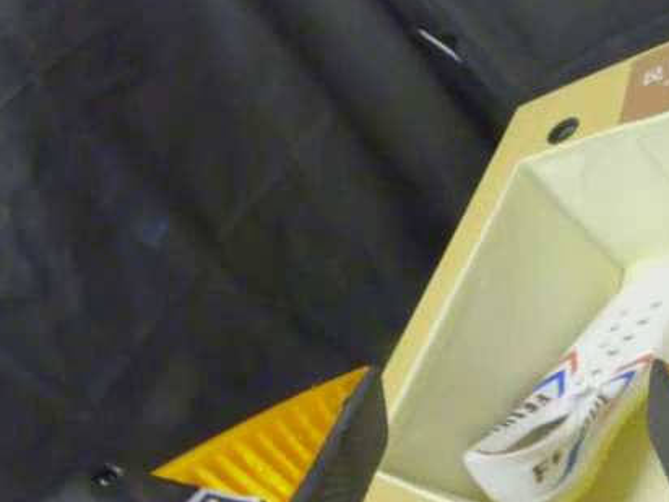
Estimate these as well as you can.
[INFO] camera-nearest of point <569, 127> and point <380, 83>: point <569, 127>
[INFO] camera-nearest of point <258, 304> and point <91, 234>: point <91, 234>
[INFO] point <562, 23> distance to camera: 864 millimetres
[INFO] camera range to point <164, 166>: 800 millimetres
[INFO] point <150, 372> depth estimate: 751 millimetres
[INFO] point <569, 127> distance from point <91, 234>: 734 millimetres
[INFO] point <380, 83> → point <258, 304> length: 513 millimetres
